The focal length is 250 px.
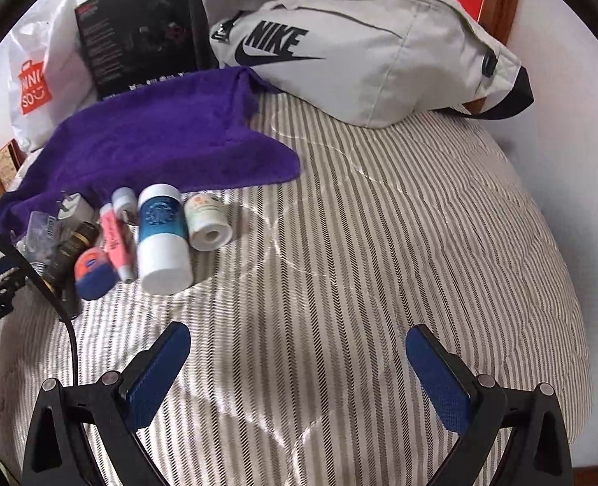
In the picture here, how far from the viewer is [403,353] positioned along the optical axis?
13.9 centimetres

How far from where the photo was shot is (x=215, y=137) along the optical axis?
0.777 feet

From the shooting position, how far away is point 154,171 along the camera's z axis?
0.576ft

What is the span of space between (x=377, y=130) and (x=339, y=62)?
0.093 metres

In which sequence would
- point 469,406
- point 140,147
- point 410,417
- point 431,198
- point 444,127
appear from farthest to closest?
1. point 444,127
2. point 140,147
3. point 431,198
4. point 410,417
5. point 469,406

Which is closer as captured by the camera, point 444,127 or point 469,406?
point 469,406

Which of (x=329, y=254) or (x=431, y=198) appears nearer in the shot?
(x=329, y=254)

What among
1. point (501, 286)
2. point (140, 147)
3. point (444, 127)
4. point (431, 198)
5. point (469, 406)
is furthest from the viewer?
point (444, 127)

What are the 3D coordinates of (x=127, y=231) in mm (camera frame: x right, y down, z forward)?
(-146, -11, 180)

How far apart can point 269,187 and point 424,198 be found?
0.139 metres

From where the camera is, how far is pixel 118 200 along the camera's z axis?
0.171m

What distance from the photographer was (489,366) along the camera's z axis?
13.1cm

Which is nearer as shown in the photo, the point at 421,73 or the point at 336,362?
the point at 336,362

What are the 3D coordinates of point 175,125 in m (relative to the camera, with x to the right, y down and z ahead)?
(-0.146, -0.141, 0.253)

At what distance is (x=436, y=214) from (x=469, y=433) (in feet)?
0.634

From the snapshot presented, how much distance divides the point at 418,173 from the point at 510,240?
4.82 inches

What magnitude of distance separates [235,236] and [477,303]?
7.63 inches

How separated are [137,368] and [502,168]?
41.7 cm

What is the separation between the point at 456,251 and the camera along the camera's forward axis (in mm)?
182

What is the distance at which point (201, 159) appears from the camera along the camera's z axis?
17.7cm

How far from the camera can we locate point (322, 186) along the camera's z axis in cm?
20.8

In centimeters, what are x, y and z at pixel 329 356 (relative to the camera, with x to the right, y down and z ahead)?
(1.8, 6.7, 13.8)

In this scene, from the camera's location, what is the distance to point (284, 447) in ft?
0.353
